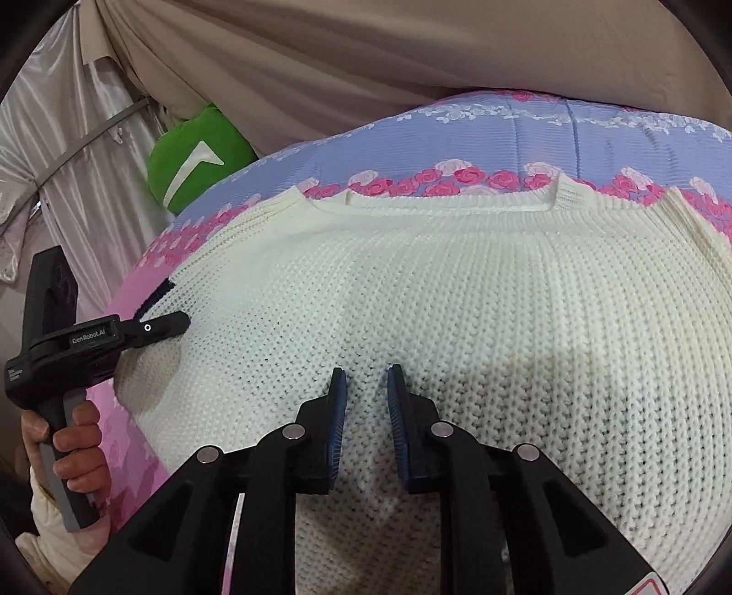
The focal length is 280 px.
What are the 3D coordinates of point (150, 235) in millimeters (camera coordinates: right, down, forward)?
(-638, -202, 635)

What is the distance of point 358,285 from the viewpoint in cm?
15.3

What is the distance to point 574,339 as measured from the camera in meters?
0.091

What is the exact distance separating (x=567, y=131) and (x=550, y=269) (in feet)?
0.776

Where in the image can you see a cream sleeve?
(55, 531)

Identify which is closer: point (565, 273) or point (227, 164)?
point (565, 273)

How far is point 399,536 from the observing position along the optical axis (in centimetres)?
7.3

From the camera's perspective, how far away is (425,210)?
201 millimetres

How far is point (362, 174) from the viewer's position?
0.292m

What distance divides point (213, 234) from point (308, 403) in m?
0.378

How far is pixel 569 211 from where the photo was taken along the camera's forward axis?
14.3 centimetres

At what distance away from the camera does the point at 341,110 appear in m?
0.448

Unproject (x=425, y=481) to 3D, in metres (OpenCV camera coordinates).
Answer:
(0.015, 0.046, 0.061)

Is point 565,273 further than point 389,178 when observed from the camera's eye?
No

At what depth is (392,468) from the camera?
3.56 inches

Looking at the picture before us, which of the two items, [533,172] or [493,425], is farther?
[533,172]

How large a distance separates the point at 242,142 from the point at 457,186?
24.59 inches

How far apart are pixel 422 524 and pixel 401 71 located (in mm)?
528
